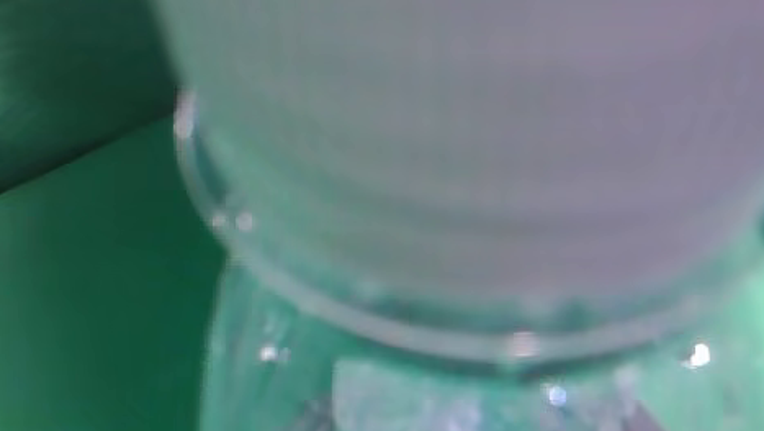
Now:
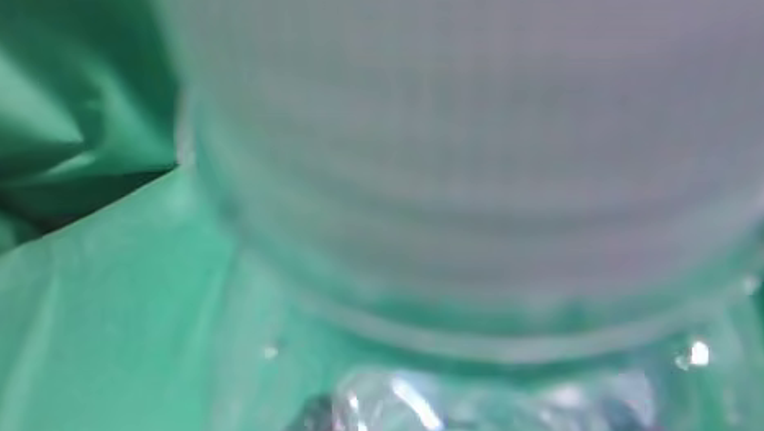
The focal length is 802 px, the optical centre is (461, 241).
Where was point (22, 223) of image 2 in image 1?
out of view
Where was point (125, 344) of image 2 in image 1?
out of view
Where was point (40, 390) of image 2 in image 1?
out of view
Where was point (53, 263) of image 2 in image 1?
out of view
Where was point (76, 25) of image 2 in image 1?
out of view
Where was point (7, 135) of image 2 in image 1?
out of view
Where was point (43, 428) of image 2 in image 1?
out of view
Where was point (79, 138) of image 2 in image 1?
out of view
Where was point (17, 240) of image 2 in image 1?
out of view
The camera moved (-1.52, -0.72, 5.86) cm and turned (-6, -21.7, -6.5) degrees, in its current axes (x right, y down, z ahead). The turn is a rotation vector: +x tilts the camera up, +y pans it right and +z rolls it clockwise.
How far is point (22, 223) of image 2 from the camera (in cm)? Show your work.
In image 1: out of view, so can't triangulate
Estimated depth: about 65.0 cm
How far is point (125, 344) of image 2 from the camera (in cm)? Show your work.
In image 1: out of view, so can't triangulate
Estimated depth: about 53.2 cm
